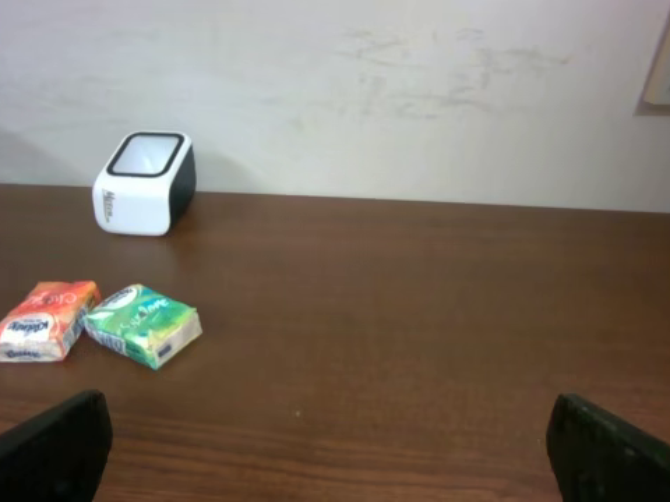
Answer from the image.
[INFO] the orange snack packet left/right from fingers: left: 22 cm
[INFO] TCP to the orange snack packet along tool axis: 20 cm
